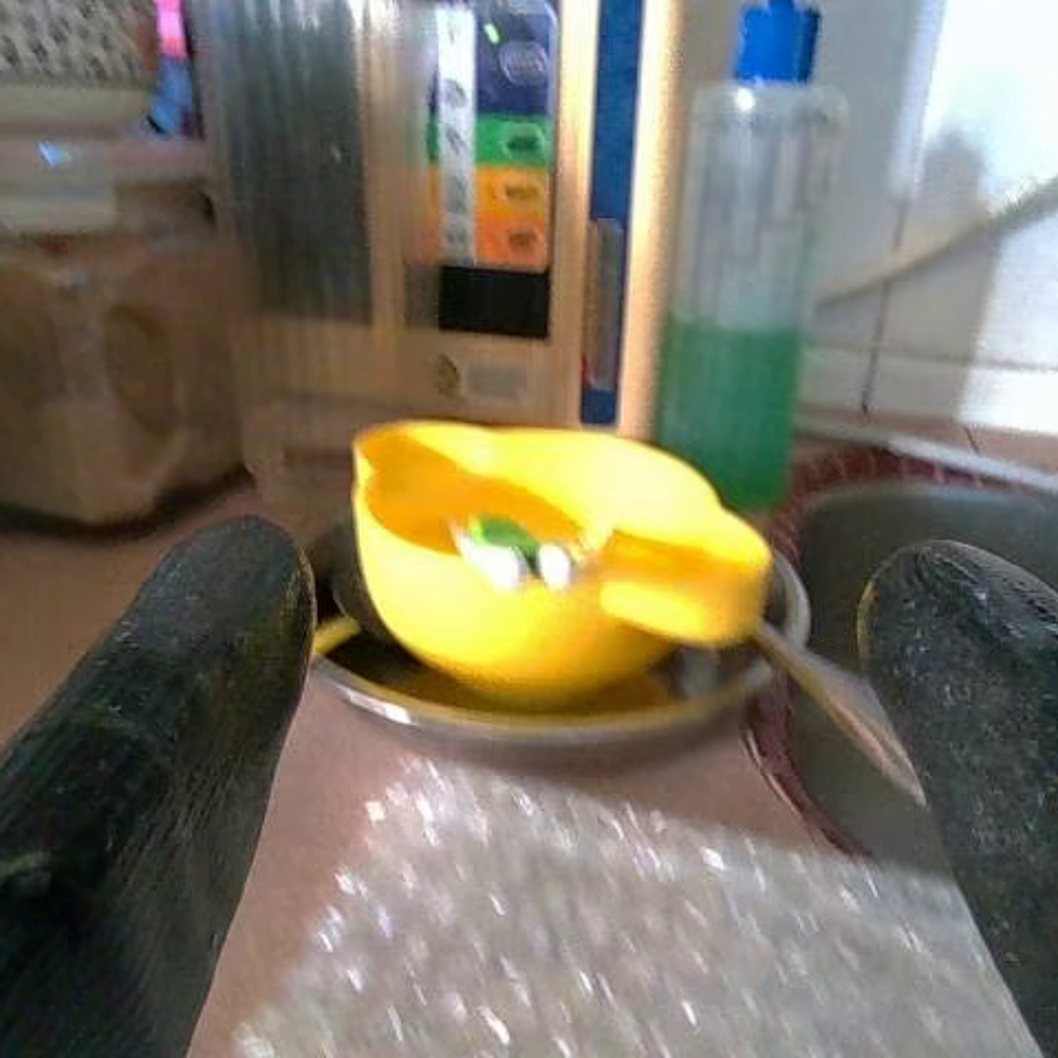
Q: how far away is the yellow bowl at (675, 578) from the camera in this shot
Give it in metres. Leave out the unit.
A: 0.22
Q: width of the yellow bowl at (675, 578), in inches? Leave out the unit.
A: 4
